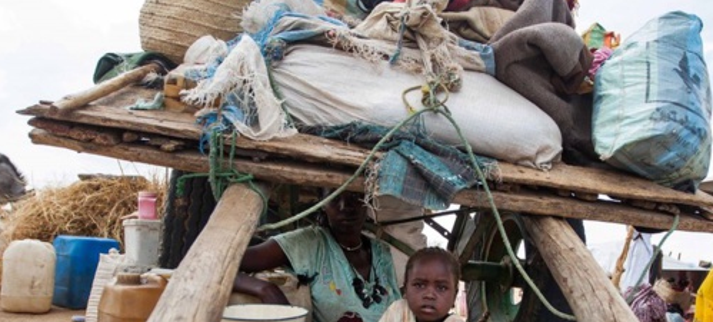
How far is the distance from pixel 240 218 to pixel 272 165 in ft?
0.96

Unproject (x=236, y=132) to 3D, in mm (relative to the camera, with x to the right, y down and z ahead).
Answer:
(-412, -99, 2119)

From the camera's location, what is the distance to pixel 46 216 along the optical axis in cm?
764

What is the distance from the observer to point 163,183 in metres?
7.76

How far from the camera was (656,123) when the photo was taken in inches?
86.6

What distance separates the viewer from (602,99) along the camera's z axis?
8.23 feet

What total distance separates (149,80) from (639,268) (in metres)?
9.58

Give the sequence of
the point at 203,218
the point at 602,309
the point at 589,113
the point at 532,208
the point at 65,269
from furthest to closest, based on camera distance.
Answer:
the point at 65,269, the point at 203,218, the point at 589,113, the point at 532,208, the point at 602,309

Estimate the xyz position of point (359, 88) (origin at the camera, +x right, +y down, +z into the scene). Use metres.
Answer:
(0.02, -0.29, 2.38)

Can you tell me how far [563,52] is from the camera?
2.41 metres

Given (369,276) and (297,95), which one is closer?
(297,95)

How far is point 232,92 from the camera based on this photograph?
7.28 ft

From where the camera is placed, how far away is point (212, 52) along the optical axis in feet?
8.62

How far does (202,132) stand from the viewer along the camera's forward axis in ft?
7.02

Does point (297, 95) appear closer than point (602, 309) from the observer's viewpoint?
No

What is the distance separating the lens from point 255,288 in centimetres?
257

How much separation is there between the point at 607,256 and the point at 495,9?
545 inches

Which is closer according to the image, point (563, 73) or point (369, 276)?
point (563, 73)

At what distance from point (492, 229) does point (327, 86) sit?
82.0 inches

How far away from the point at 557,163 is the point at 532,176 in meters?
0.29

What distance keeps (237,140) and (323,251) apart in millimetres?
1105

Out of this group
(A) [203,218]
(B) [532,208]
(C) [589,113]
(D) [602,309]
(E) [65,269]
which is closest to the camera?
(D) [602,309]

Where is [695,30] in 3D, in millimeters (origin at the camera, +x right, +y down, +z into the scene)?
(1520, -587, 2488)
